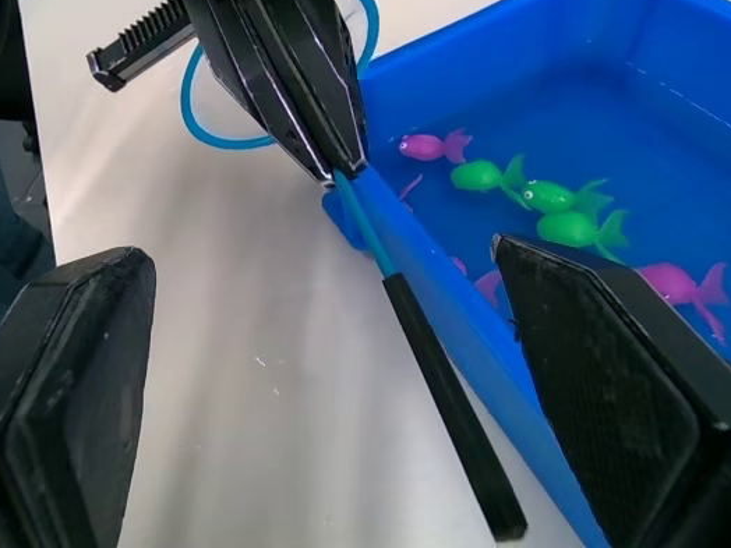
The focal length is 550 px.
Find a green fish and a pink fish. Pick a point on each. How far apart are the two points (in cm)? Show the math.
Green fish: at (477, 177), depth ≈ 25.6 cm
Pink fish: at (419, 147), depth ≈ 27.9 cm
Offset across the image ≈ 2.8 cm
Depth offset = 27.9 − 25.6 = 2.3 cm
Total distance = √(offset across the image² + depth offset²) = √(2.8² + 2.3²) = 3.6 cm
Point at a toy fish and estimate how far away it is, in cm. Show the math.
Location: (548, 198)
Opposite edges: (526, 202), (611, 201)
Apparent size = √((611 − 526)² + (202 − 201)²) = 85 px
Physical size ≈ 3.9 cm
Depth = focal length × physical size / apparent size = 550 × 3.9 / 85 = 25.2 cm
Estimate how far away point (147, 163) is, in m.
0.356
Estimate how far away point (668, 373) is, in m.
0.058
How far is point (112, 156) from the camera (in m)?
0.369
